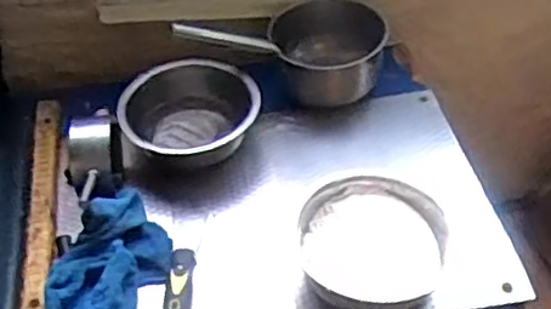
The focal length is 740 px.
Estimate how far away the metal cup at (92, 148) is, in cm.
90.5
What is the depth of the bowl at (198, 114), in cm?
99.1
